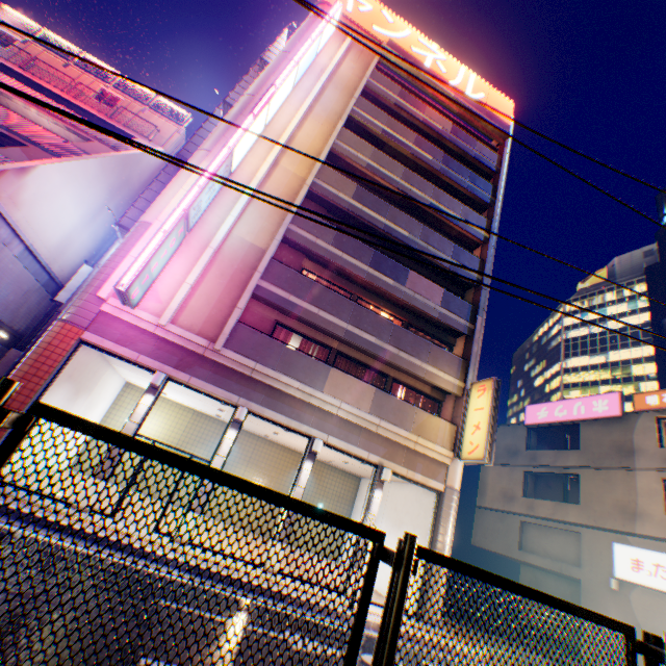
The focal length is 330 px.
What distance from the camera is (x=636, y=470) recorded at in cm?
1645

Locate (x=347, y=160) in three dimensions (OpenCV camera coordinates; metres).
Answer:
(0.75, -9.21, 17.81)

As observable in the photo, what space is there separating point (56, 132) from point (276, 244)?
44.1ft

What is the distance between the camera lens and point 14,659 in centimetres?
363

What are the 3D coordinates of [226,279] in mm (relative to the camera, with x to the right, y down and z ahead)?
(-4102, -2061, 12805)

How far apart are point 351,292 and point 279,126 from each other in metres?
8.91

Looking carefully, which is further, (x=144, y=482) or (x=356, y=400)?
(x=144, y=482)

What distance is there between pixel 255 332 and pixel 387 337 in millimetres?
5628

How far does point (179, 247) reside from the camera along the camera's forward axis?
12156 millimetres

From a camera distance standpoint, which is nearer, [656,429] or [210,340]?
[210,340]

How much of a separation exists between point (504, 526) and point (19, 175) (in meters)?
29.9

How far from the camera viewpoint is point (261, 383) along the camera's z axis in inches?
474

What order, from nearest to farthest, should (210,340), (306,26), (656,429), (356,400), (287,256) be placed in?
(210,340)
(356,400)
(287,256)
(656,429)
(306,26)

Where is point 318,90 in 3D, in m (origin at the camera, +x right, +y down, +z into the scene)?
(-0.75, -12.99, 17.80)

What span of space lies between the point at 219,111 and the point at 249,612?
21.1m

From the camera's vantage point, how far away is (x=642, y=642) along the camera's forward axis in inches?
101

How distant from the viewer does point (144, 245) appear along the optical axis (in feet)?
38.6

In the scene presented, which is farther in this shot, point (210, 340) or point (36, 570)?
point (210, 340)

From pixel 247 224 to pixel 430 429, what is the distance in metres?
11.4

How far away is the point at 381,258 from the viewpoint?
51.6 ft

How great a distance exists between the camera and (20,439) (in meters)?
1.67

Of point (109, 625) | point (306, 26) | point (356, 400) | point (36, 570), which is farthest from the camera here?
point (306, 26)

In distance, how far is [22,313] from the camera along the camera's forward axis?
1475cm
